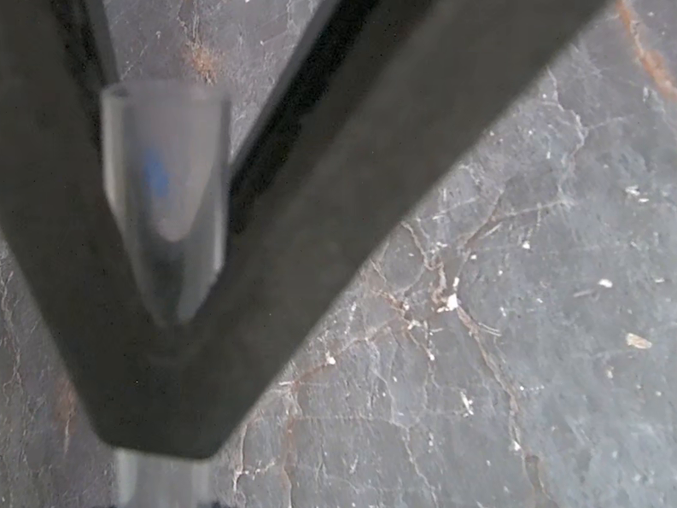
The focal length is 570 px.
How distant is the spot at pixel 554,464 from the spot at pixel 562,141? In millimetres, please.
108
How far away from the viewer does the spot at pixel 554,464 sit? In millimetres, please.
220
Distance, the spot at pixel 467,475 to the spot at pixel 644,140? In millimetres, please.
127
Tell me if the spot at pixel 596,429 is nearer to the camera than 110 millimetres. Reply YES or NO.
NO.
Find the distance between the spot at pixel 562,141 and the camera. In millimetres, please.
248
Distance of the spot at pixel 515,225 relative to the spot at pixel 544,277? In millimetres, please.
20
